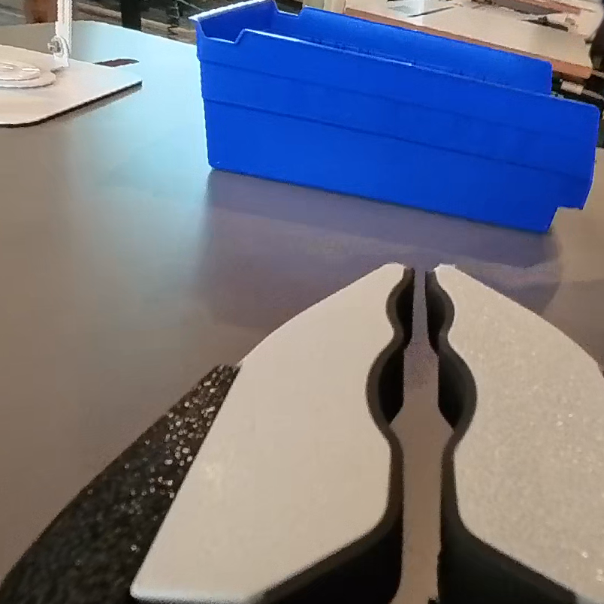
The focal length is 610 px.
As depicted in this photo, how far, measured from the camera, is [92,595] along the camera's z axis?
6.9cm

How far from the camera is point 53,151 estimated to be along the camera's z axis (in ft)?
1.56

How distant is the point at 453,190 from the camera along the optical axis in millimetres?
443

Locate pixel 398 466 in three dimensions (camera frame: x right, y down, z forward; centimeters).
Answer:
(1.4, 2.2, 7.8)

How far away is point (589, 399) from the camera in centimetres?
8.3

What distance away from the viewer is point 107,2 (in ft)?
16.87

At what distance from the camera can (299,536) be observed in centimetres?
7.1

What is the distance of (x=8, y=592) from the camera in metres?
0.07

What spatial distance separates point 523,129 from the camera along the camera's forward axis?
15.75 inches

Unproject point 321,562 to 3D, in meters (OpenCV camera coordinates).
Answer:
(0.003, 0.029, 0.067)

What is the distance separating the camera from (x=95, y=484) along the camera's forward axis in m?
0.08
